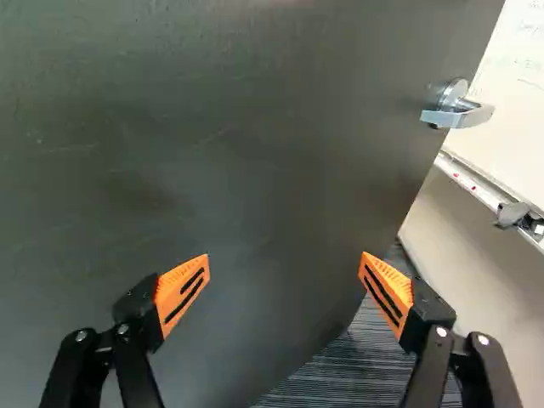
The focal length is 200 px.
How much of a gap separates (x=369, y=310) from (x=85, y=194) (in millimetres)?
1226

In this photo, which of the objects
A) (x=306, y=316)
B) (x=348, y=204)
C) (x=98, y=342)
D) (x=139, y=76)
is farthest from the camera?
(x=306, y=316)

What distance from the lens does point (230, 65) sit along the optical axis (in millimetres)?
165

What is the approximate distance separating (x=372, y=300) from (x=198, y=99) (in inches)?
49.11

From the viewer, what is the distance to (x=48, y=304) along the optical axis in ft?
0.611

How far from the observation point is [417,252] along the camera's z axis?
1.303m

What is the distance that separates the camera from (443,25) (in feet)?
0.865

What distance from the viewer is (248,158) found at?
219 mm

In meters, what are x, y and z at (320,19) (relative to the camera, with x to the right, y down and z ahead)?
(0.037, -0.176, 0.180)

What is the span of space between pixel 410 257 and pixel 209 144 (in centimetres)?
147.3

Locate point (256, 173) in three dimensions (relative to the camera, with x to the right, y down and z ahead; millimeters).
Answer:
(-26, -46, 234)

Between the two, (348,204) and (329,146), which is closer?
(329,146)

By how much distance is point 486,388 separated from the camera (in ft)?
0.258

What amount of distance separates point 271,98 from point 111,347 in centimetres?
21.8

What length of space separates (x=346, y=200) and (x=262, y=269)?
0.194 meters

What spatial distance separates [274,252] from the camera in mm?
337

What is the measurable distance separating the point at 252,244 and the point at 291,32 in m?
0.241

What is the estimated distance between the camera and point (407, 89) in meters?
0.295

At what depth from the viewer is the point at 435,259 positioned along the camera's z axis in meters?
1.158

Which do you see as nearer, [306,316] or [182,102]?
[182,102]

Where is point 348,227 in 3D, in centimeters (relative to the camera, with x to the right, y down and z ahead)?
(14.7, 2.9, 42.9)

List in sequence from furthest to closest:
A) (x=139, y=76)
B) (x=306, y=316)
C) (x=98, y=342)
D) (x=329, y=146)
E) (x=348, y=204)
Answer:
(x=306, y=316) > (x=348, y=204) > (x=329, y=146) > (x=139, y=76) > (x=98, y=342)

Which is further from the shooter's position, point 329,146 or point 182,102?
point 329,146
